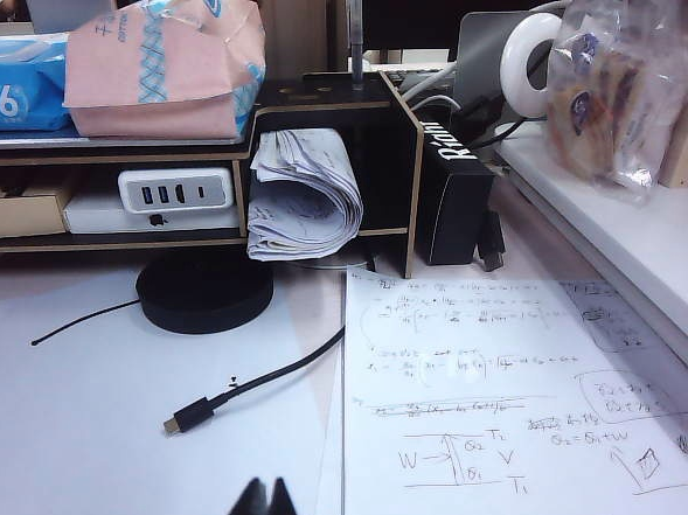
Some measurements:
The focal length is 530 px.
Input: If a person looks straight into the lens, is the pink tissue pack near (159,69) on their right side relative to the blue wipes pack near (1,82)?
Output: no
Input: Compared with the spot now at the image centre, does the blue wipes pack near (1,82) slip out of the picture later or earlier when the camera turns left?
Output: later
